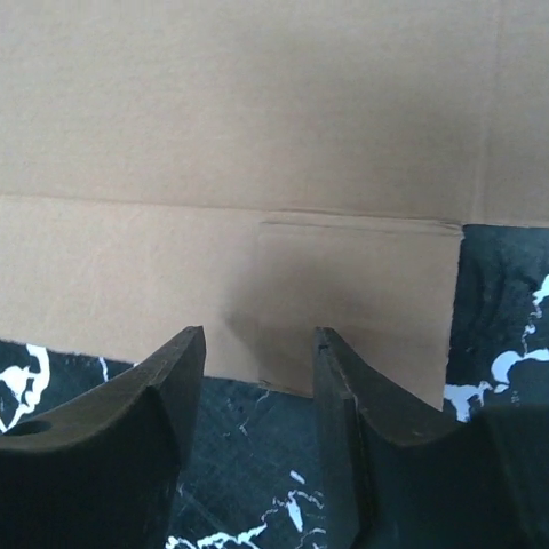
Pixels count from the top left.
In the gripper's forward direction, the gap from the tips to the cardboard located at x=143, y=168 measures 5 centimeters.
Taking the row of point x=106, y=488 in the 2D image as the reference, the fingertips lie above it.
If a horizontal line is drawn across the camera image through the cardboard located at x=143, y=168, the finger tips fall below it.
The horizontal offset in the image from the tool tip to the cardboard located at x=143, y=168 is 4 centimeters to the left.
